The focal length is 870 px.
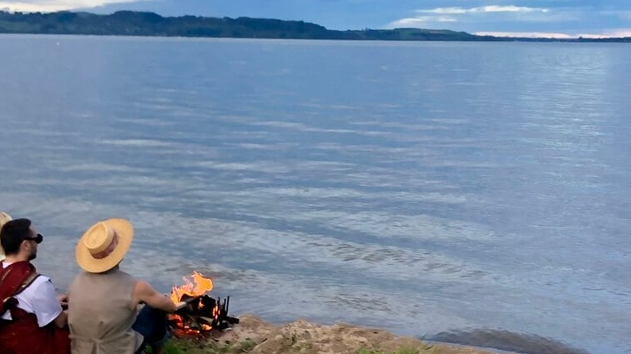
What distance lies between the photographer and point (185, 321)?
368 inches

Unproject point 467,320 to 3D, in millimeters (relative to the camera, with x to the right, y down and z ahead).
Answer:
(2306, 2171, 13336)

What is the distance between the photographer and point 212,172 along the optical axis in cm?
2642

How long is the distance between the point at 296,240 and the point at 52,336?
401 inches

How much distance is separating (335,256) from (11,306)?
9.47 meters

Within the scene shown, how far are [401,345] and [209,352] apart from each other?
2.03 meters

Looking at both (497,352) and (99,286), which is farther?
(497,352)

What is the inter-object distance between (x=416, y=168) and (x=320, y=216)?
26.0 ft

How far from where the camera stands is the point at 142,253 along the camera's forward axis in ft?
54.9

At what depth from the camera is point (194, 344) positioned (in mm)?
9140

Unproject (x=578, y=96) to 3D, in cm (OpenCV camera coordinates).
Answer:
(1864, -573, 6174)

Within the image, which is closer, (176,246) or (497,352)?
(497,352)

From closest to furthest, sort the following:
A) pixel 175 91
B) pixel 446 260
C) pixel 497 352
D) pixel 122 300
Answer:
pixel 122 300
pixel 497 352
pixel 446 260
pixel 175 91

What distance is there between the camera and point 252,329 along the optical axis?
982 centimetres

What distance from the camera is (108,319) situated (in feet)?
25.2

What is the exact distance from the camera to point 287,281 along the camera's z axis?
1489cm

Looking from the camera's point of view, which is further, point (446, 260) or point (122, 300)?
point (446, 260)

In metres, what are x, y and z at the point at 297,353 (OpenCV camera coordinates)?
(-0.18, 1.78, 8.91)

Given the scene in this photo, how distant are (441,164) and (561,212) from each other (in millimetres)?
7393

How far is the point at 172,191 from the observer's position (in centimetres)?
2313

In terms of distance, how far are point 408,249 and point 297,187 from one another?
276 inches

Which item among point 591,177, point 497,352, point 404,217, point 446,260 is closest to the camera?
point 497,352

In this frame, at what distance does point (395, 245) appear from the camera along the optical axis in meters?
17.5
